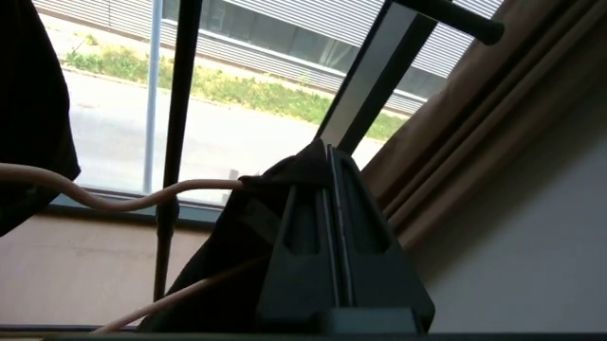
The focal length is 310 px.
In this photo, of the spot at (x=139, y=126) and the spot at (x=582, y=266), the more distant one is the spot at (x=139, y=126).
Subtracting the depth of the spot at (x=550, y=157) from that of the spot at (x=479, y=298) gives 14.1 cm.
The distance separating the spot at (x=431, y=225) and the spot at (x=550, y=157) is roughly 38.5 cm.
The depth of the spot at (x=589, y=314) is 68.3 cm.
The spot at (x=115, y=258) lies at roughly 108.9 cm from the camera.
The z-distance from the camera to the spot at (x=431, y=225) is 102.5 cm.
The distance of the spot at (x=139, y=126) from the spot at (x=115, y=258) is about 50.9 cm.
